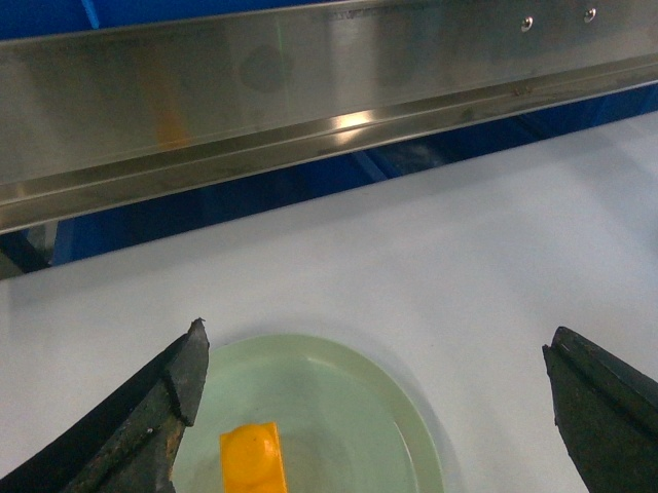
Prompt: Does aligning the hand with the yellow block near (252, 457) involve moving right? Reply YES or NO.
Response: NO.

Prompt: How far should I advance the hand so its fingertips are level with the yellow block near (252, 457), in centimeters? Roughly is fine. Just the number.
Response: 4

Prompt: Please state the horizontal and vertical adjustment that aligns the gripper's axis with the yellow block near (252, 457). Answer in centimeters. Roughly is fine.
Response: left: 5, down: 11

